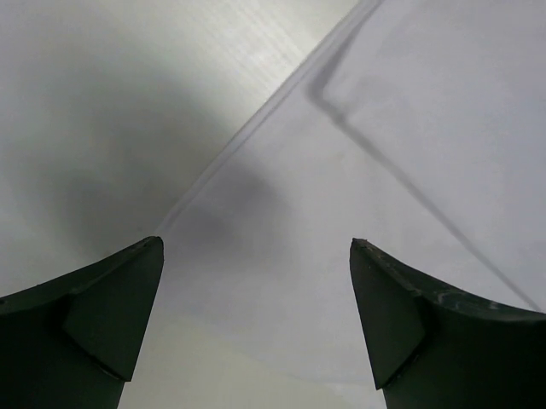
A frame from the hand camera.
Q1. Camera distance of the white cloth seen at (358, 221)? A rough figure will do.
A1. ~0.24 meters

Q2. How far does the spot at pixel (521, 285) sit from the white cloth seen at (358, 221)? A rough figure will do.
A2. ~0.18 meters

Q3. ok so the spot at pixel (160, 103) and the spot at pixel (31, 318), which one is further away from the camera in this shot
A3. the spot at pixel (160, 103)

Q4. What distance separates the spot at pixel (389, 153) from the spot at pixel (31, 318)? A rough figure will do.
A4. ~0.21 meters

